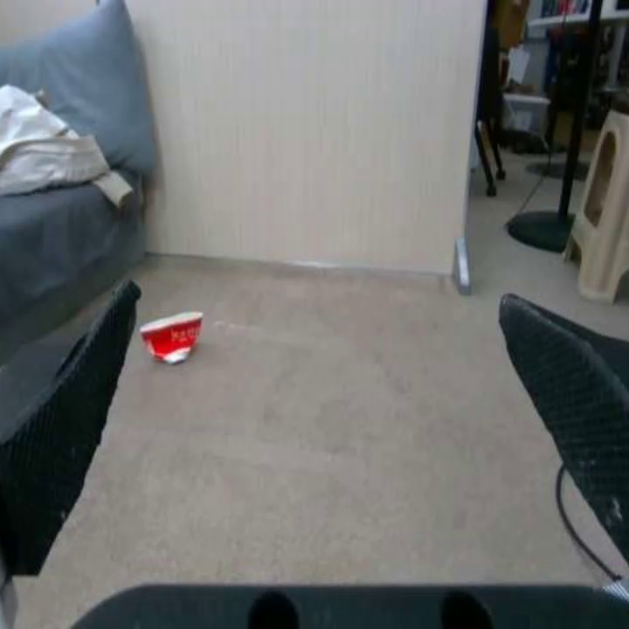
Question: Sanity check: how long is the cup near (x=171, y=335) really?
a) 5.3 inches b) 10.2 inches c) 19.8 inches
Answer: a) 5.3 inches

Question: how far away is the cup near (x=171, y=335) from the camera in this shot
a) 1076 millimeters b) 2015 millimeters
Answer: a) 1076 millimeters

